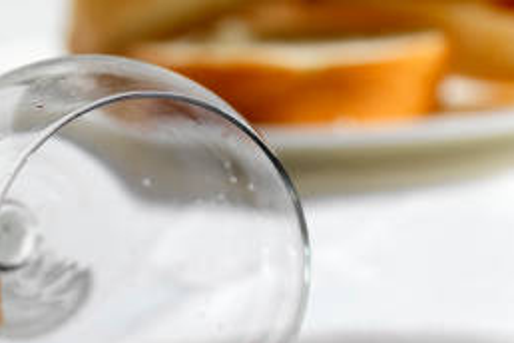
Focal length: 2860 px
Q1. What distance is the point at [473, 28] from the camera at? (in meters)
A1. Estimated at 0.936 meters.

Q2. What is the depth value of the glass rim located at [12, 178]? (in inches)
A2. Roughly 23.1 inches.

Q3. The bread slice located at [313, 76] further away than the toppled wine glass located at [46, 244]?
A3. Yes

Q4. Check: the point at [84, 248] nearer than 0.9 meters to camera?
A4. Yes

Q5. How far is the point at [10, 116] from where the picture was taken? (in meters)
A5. Somewhere near 0.606 meters.

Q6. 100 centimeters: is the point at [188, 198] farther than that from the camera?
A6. No

